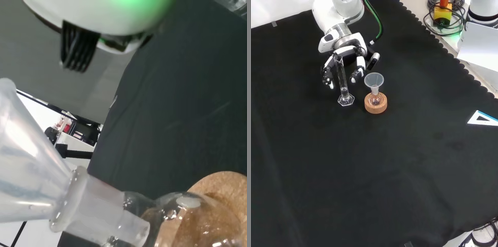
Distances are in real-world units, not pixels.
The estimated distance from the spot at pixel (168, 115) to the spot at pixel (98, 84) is 1.486 metres.
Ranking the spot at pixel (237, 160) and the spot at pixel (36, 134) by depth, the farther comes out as the spot at pixel (237, 160).
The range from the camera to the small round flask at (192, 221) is 0.129 metres.
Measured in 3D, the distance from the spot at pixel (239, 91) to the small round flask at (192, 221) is 0.134 metres.
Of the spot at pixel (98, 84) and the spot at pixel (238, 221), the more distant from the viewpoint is the spot at pixel (98, 84).
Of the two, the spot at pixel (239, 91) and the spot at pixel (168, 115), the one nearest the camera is the spot at pixel (239, 91).
